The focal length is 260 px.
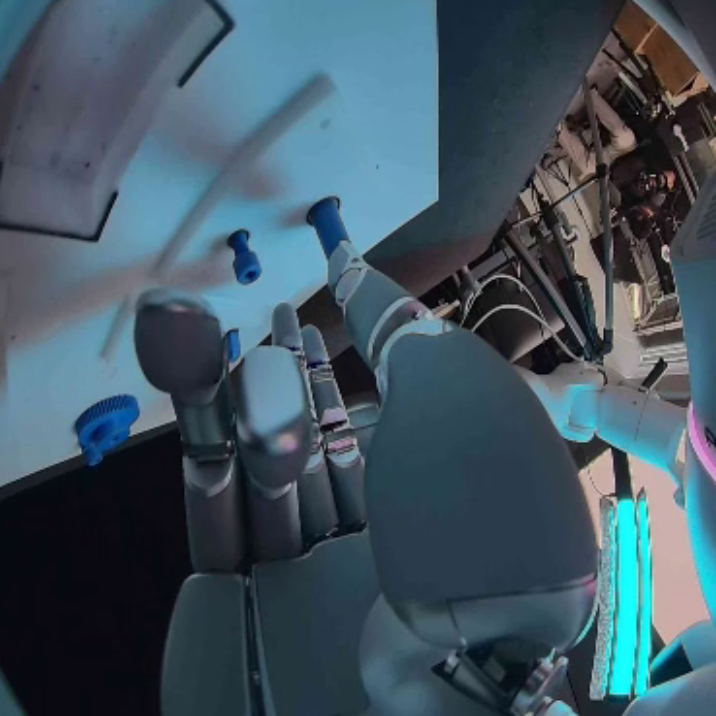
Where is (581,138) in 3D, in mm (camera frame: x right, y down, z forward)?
(2071, -1763, 1583)

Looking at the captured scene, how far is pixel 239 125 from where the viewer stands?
7.9cm

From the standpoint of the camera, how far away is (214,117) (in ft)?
0.23

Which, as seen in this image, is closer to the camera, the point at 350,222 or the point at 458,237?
the point at 350,222

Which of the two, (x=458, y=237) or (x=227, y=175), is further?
(x=458, y=237)

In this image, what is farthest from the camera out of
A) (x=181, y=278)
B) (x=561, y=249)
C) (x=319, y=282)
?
(x=561, y=249)

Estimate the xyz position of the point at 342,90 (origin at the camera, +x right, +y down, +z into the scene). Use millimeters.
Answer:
(-9, -89, 87)

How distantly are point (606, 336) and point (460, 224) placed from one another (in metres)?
0.50

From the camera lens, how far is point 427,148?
15.1 cm

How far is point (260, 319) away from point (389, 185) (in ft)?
0.47

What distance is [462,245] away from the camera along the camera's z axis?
0.43 metres

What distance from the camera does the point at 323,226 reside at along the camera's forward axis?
0.440 feet

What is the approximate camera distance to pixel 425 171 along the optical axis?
0.574ft

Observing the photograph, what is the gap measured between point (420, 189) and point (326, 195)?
3.75 inches

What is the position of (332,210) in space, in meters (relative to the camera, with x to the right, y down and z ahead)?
(-0.015, -0.065, 0.136)

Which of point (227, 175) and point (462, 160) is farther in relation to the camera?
point (462, 160)

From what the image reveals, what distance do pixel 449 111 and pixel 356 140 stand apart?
0.07m

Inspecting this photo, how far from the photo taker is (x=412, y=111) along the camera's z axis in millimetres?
115

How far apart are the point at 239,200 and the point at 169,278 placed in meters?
0.05

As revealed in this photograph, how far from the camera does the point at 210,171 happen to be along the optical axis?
0.287ft

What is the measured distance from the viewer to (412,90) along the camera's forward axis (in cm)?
10.2

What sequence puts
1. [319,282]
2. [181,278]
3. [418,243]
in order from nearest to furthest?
1. [181,278]
2. [319,282]
3. [418,243]
